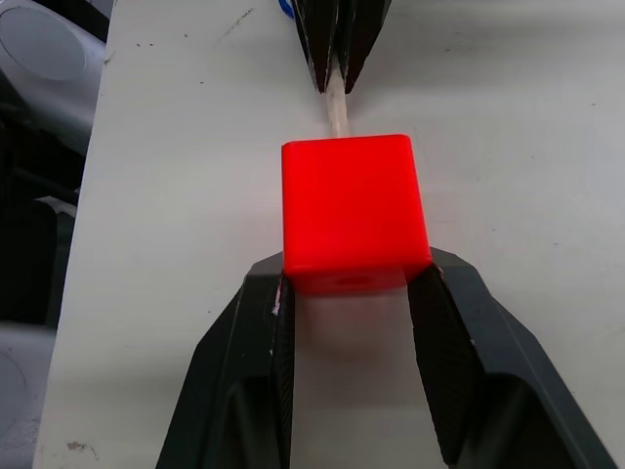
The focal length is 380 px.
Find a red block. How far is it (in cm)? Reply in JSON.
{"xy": [353, 210], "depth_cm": 7.7}
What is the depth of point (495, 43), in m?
0.12
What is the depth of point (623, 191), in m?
0.11
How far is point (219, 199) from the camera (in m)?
0.11
